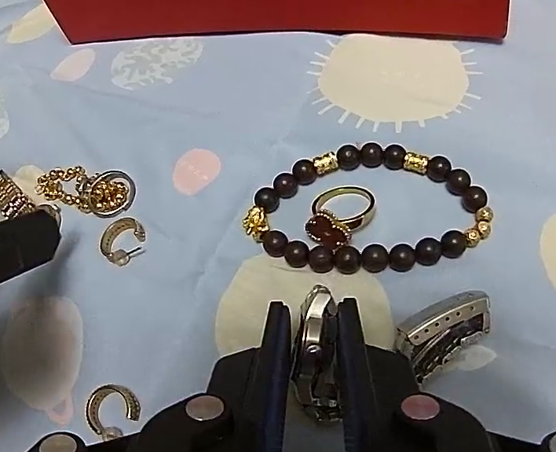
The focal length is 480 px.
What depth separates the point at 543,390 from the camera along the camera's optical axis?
0.110 metres

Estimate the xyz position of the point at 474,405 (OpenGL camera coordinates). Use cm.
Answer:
(5.0, -4.8, -11.3)

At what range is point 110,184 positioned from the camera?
18.4 cm

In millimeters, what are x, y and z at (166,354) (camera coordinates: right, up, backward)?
(-34, -39, -142)

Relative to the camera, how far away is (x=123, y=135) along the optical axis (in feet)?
0.647

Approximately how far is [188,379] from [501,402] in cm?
8.8

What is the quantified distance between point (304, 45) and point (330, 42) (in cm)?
1.1

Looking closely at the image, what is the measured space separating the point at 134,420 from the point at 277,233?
73mm

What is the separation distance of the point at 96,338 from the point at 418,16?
0.172 meters

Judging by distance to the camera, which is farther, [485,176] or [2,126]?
[2,126]

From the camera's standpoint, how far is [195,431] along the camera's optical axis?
0.076 metres

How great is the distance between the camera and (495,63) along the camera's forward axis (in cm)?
17.1

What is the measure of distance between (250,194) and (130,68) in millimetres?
108

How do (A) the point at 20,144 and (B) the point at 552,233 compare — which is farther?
(A) the point at 20,144

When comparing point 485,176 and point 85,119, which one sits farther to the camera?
point 85,119

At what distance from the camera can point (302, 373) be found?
12.0cm

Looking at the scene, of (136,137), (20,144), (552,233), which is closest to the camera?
(552,233)

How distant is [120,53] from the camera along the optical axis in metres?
0.233

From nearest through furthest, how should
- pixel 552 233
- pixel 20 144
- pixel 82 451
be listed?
pixel 82 451, pixel 552 233, pixel 20 144

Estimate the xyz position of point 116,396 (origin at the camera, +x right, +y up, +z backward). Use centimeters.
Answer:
(-5.0, -5.3, -13.8)

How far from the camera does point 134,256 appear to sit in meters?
0.163

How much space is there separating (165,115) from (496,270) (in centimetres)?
14.2

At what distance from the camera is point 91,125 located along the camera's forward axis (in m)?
0.207
